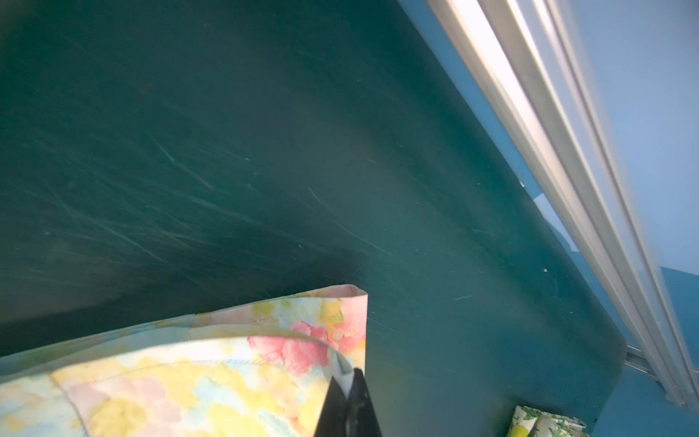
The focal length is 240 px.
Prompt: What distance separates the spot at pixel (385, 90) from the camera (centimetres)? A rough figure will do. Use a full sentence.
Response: The camera sees the spot at pixel (385, 90) at a depth of 18 cm.

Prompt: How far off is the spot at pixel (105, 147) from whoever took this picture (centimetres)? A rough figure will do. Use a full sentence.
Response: Along the camera's viewing axis, the spot at pixel (105, 147) is 12 cm out.

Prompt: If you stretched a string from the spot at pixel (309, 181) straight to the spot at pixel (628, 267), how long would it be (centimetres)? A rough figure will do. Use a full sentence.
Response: The segment joining the spot at pixel (309, 181) and the spot at pixel (628, 267) has a length of 27 cm.

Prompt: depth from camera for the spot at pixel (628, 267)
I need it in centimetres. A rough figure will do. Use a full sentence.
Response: Relative to the camera, the spot at pixel (628, 267) sits at a depth of 21 cm.

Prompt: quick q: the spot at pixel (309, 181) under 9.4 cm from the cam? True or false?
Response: false

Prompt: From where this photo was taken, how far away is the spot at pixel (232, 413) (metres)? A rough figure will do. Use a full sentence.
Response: The spot at pixel (232, 413) sits 0.14 m from the camera.

